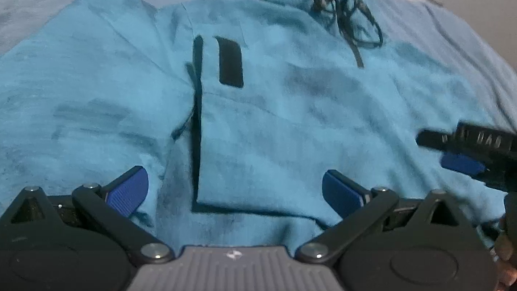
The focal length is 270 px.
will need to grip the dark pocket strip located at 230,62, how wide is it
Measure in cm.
Maybe 2.8 centimeters.
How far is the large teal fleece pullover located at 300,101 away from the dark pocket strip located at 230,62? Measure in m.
Looks like 0.089 meters.
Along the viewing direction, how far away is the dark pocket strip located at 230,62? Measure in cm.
Its depth is about 29.7 centimeters.
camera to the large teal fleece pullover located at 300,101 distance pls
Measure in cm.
29.7 centimeters.
